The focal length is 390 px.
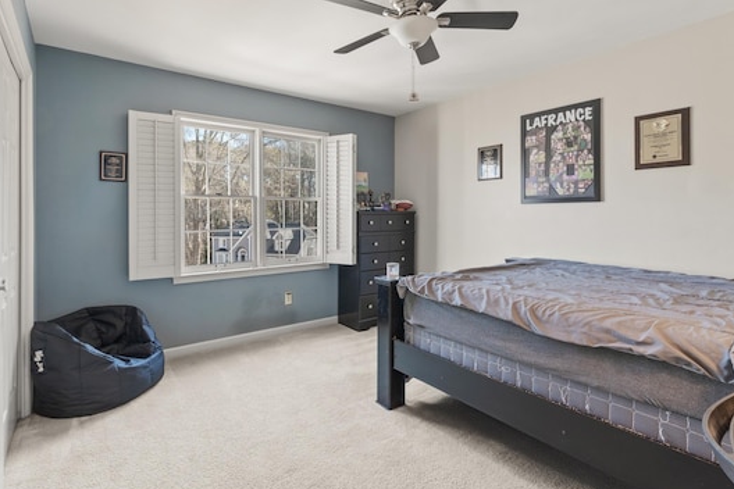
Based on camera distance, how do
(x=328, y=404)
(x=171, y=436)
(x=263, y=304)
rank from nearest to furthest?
1. (x=171, y=436)
2. (x=328, y=404)
3. (x=263, y=304)

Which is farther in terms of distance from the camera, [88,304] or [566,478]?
[88,304]

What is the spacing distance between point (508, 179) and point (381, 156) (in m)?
1.64

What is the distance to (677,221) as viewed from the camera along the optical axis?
9.45 feet

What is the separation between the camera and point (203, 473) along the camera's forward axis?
187 centimetres

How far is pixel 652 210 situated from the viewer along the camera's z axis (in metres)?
2.99

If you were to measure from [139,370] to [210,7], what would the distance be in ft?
7.82

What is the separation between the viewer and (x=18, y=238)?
2.30m

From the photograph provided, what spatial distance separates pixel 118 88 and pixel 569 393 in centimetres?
362

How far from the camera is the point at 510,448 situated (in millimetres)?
2181

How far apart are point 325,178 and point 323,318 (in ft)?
5.12

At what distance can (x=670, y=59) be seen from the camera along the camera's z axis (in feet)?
9.31

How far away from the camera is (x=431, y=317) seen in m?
2.31

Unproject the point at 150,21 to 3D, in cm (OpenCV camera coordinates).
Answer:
(-141, -146, 237)

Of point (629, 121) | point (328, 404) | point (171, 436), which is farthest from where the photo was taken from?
point (629, 121)

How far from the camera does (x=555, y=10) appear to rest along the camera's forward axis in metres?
2.45

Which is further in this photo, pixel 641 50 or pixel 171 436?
pixel 641 50

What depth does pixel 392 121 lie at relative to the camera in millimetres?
4966

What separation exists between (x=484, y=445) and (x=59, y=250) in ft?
10.3

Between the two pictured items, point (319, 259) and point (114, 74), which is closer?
point (114, 74)

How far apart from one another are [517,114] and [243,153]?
2636 mm

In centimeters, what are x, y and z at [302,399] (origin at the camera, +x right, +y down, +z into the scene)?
(-44, 103, 263)

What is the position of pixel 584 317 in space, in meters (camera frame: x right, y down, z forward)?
(0.85, 0.28, 1.64)
